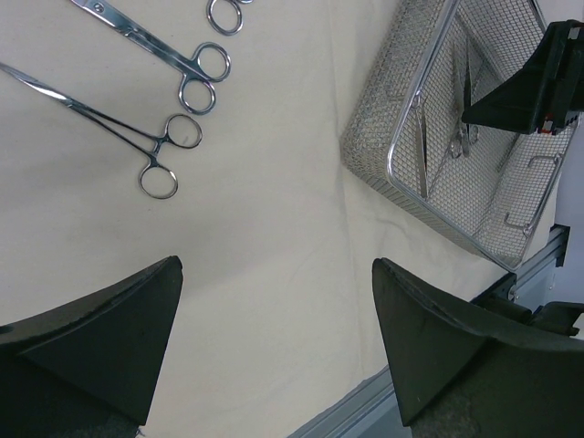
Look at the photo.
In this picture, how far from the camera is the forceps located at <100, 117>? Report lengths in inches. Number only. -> 8.9
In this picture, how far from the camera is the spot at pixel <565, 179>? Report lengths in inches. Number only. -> 28.7
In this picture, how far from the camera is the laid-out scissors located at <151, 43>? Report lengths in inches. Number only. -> 9.2
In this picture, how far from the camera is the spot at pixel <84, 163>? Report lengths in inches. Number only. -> 9.0
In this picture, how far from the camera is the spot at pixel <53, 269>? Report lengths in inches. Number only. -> 9.1
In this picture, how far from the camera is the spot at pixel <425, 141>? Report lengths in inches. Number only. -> 16.4
